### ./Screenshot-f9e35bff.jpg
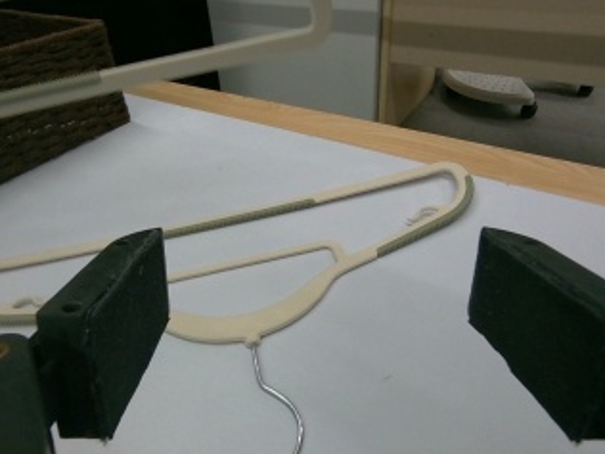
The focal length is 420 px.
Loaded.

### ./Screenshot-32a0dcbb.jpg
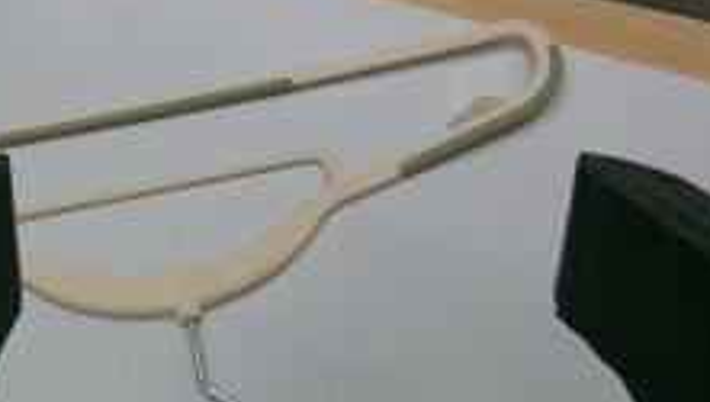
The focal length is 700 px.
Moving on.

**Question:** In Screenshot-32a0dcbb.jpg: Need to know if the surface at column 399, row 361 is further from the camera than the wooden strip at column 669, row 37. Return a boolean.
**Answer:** False

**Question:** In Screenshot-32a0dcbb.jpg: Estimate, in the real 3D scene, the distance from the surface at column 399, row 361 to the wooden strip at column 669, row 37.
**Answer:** 28.7cm

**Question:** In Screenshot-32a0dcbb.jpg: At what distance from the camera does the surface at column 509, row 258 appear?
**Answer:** 28.0cm

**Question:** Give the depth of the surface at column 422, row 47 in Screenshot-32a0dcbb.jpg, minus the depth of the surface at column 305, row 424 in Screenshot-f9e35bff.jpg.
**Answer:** 15.6cm

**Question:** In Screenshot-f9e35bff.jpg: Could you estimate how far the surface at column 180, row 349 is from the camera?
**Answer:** 25.2cm

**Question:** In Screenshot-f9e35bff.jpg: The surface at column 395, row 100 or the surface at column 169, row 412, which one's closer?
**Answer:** The surface at column 169, row 412

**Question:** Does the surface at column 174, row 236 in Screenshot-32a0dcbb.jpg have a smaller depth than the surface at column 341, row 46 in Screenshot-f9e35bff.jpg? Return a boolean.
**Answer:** True

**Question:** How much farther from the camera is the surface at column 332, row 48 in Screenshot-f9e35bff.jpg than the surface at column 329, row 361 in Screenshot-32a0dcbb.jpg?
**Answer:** 124.6cm

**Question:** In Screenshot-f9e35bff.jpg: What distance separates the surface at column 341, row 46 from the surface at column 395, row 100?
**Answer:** 29.9cm

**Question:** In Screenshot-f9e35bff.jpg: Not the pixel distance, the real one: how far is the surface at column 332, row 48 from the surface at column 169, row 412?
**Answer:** 147.7cm

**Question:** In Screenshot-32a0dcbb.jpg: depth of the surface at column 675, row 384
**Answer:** 9.0cm

